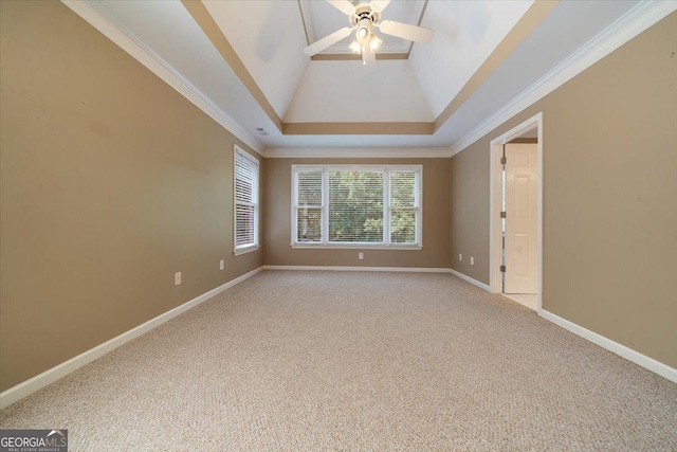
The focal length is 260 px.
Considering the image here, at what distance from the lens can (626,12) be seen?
1.76 m

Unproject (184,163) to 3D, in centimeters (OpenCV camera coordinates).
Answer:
(-161, -65, 274)

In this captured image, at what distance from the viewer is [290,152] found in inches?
201

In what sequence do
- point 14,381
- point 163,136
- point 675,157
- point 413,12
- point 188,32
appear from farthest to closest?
point 413,12, point 163,136, point 188,32, point 675,157, point 14,381

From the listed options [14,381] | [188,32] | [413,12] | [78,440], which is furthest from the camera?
[413,12]

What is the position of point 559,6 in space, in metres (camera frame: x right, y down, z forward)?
(1.46, -1.45, 1.73)

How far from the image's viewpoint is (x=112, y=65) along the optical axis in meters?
1.91

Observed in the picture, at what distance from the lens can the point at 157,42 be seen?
2.11 m

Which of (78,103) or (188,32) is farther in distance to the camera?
(188,32)

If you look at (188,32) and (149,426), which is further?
(188,32)

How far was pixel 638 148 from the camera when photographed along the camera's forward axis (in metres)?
1.78

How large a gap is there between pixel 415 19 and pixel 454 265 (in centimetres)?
386

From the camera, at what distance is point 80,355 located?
1.68 meters

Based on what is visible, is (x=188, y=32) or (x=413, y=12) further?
(x=413, y=12)

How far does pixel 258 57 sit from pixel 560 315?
3951mm

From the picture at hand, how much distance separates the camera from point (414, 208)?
5129 mm

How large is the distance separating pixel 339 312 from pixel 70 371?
2.02m

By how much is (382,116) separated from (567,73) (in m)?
2.32

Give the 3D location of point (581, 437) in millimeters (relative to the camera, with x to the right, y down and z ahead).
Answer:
(1058, 922, 1139)

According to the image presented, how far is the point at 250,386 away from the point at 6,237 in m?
1.47

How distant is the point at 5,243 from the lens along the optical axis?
132 cm

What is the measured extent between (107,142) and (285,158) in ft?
11.1

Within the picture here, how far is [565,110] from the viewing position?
2.36m
